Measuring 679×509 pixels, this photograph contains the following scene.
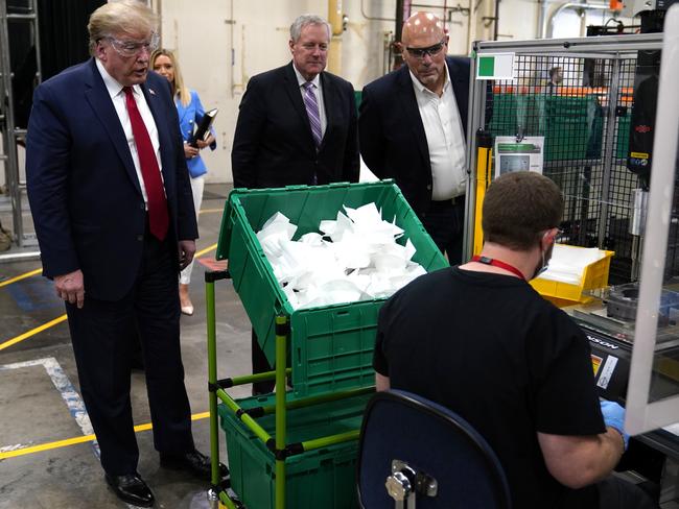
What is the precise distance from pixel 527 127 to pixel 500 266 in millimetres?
1357

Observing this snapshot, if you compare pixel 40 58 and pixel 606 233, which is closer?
pixel 606 233

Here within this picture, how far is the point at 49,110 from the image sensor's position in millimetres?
2301

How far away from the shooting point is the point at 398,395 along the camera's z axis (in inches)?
55.8

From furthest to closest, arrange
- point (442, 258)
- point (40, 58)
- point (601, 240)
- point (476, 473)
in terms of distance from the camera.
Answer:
1. point (40, 58)
2. point (601, 240)
3. point (442, 258)
4. point (476, 473)

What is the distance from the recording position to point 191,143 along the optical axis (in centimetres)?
426

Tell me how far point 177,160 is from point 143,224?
343mm

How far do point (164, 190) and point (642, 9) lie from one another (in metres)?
1.60

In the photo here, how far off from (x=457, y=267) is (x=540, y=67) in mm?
1346

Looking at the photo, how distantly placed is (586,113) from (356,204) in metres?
0.96

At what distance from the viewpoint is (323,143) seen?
3127 millimetres

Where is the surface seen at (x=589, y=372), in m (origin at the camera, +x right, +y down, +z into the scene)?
(0.47, 0.22, 1.38)

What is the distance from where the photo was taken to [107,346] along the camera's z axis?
253 cm

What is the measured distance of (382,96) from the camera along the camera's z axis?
311 cm

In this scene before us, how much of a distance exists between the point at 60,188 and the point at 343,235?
0.90 metres

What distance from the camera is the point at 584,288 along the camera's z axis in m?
2.19

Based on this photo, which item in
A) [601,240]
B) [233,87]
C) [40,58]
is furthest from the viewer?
[233,87]

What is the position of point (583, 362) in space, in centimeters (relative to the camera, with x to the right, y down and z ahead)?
(45, 20, 137)

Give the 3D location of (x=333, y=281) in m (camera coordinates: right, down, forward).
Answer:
(-0.02, 0.07, 2.06)

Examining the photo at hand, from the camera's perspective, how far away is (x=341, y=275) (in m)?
2.09

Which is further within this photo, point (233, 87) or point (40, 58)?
point (233, 87)

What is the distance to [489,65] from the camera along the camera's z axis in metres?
2.42

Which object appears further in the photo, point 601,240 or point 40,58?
point 40,58
